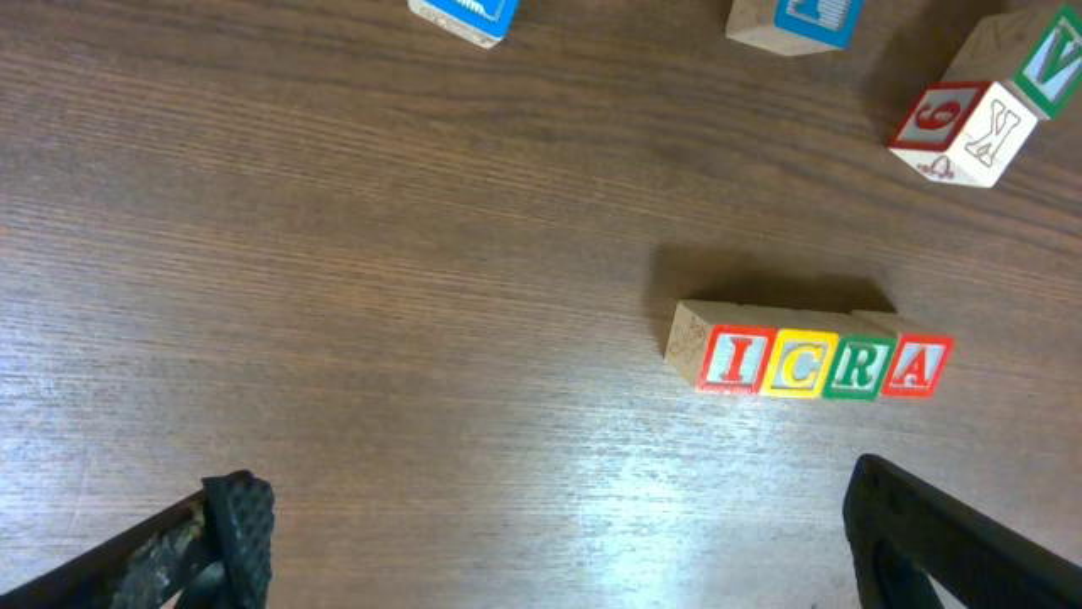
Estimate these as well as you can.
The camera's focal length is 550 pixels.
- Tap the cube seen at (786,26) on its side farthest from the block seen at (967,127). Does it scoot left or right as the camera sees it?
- right
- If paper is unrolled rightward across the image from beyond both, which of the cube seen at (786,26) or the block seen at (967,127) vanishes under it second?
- the block
